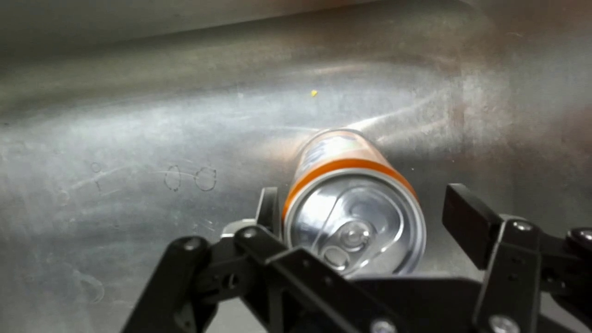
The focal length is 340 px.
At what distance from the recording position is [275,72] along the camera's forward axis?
0.206 metres

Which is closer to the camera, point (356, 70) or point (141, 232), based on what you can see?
point (356, 70)

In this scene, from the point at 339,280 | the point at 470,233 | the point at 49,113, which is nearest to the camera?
the point at 339,280

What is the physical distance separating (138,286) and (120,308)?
0.023 meters

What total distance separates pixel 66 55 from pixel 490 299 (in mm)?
239

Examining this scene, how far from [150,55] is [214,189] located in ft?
0.298

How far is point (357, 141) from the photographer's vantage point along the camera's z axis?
19.2 cm

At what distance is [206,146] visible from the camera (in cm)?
21.7

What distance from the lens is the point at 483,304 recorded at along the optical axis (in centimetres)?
7.6

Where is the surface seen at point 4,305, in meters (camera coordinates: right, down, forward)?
(-0.201, 0.095, 0.233)

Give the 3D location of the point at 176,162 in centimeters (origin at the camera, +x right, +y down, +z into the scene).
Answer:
(-7.9, -0.3, 22.0)

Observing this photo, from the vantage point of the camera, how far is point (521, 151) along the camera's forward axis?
192 millimetres

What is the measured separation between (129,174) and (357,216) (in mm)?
157

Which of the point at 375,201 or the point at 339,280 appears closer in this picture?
the point at 339,280

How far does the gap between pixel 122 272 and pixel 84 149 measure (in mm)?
88

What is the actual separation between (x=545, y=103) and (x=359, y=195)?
119 millimetres

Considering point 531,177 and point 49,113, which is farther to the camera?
point 49,113

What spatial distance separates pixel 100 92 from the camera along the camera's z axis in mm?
211

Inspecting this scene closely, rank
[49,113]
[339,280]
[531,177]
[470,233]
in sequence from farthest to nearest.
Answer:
[49,113] > [531,177] > [470,233] > [339,280]

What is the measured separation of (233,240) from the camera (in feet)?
0.386

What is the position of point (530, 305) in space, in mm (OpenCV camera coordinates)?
(52, 31, 77)

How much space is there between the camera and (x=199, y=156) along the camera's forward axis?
21.9cm

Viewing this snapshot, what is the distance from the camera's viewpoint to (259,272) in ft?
0.345
